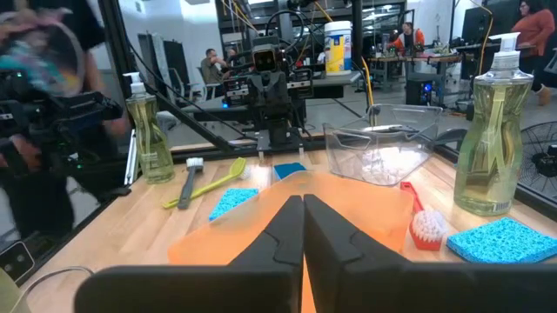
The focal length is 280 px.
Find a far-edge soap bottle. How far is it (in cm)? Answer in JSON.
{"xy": [153, 151], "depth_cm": 63.6}
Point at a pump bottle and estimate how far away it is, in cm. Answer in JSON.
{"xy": [490, 156], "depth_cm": 38.6}
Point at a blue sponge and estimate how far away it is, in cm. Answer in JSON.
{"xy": [499, 243], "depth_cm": 32.9}
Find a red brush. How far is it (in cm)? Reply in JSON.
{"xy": [428, 229], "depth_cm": 34.7}
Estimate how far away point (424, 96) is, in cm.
471.6
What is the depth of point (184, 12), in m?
5.58
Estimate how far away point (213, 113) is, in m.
1.22
